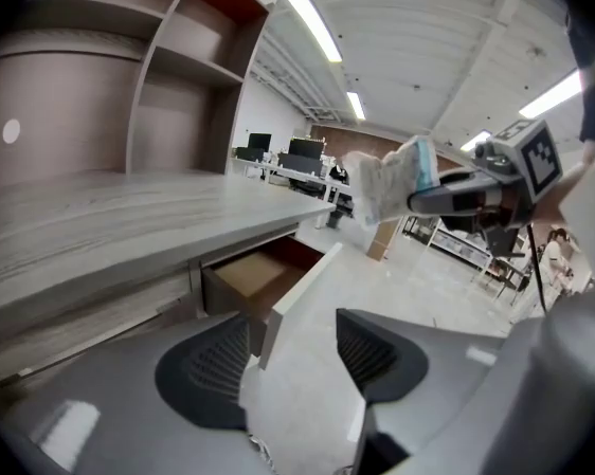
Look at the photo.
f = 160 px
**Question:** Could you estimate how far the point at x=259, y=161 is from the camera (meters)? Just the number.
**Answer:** 2.84

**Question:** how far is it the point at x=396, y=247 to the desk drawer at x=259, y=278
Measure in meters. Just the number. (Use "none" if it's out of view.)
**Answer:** 3.09

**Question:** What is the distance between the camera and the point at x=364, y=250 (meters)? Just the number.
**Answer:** 2.21

